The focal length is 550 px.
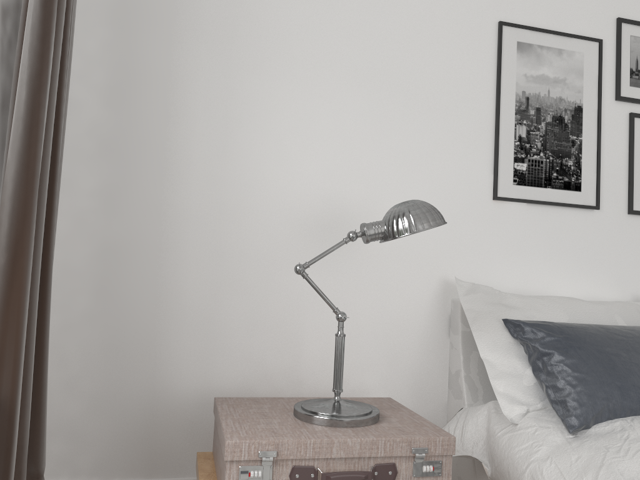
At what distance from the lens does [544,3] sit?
2566mm

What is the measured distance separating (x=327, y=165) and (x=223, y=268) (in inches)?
23.4

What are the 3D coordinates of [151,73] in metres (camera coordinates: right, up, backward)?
(-0.64, 0.64, -2.12)

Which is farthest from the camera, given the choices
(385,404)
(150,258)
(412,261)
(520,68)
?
(520,68)

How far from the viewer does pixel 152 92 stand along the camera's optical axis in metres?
2.12

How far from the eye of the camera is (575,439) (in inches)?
66.2

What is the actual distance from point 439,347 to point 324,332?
51 cm

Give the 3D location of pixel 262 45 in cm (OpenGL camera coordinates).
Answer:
(-23, 78, -223)

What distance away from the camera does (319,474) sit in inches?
58.1

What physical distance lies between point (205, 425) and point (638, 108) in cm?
244

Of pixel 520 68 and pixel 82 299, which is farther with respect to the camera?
pixel 520 68

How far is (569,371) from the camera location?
5.95ft

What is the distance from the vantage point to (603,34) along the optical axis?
2636 millimetres

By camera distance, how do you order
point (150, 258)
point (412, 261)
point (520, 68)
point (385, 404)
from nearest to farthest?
1. point (385, 404)
2. point (150, 258)
3. point (412, 261)
4. point (520, 68)

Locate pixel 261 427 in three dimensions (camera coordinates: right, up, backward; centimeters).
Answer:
(-16, -53, -156)

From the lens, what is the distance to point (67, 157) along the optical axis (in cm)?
203

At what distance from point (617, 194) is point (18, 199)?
248cm

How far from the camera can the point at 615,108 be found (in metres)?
2.63

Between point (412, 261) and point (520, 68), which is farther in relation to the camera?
point (520, 68)

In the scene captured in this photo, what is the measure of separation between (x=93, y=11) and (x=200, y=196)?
796 millimetres

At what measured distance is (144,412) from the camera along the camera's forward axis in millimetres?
2047

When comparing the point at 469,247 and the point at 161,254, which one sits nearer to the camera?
the point at 161,254

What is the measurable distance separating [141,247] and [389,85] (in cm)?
121
